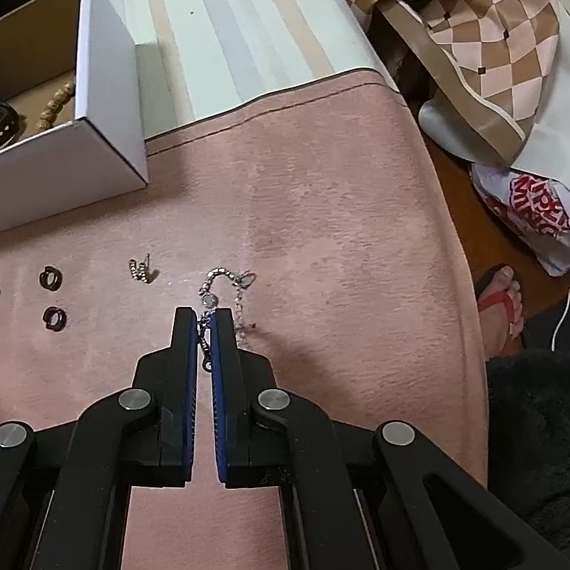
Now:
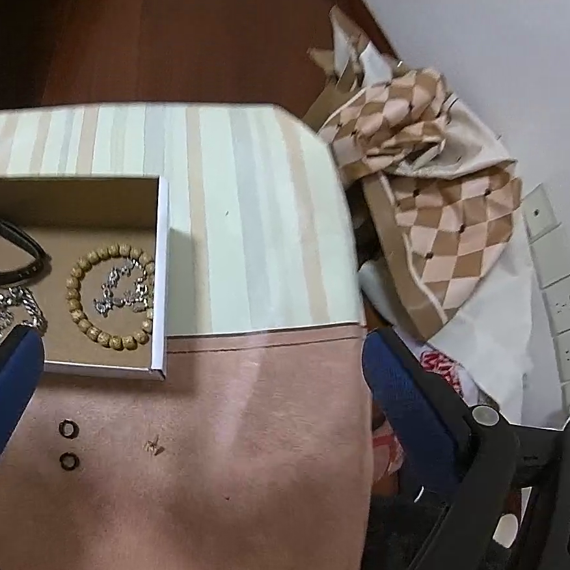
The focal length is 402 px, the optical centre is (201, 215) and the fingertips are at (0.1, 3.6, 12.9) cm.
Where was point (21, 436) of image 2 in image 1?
[4, 305]
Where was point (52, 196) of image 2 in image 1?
[8, 54]
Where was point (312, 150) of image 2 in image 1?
out of view
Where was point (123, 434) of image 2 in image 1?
[111, 266]
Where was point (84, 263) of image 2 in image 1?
[52, 103]
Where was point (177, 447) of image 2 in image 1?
[175, 264]
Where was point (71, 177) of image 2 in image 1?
[10, 16]
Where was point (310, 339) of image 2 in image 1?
[316, 95]
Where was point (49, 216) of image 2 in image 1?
[19, 83]
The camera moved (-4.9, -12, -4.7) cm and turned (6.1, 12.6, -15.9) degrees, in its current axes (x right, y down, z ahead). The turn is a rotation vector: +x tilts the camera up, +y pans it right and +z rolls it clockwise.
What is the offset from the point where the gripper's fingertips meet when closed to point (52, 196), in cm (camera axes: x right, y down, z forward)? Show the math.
Match in image 1: (8, 54)
Lens distortion: too large to triangulate
Depth by eye ≈ 26.7 cm
Right of the camera ≈ -10.5 cm
Down from the camera ≈ -1.3 cm
From the fingertips = (right, down, depth) - fingertips = (-10.5, -1.3, 26.7) - (0.1, 3.6, 12.9) = (-10.6, -4.9, 13.8) cm
Between the fingers? no
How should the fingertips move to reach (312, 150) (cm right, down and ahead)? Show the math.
Match in image 1: out of view, so can't triangulate
Depth by eye ≈ 33.9 cm
Right of the camera ≈ 9.6 cm
Down from the camera ≈ -5.7 cm
From the fingertips = (right, down, depth) - fingertips = (9.6, -5.7, 33.9) - (0.1, 3.6, 12.9) = (9.5, -9.3, 21.0) cm
Between the fingers? no
